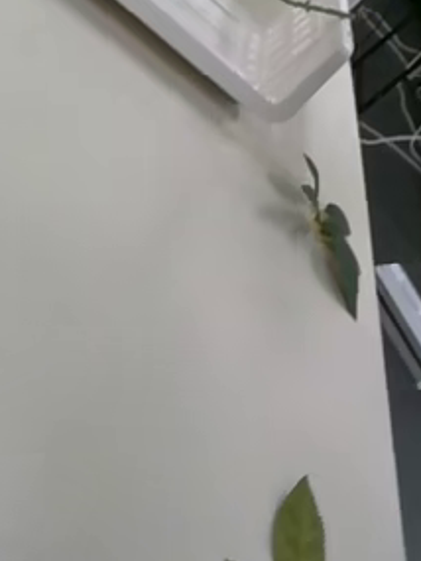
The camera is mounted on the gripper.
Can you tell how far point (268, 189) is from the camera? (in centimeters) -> 69.0 cm
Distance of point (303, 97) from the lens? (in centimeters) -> 69.7 cm
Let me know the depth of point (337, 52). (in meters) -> 0.683 m
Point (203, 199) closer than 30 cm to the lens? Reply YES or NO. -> NO
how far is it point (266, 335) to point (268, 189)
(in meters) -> 0.173 m
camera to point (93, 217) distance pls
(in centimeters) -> 50.1 cm
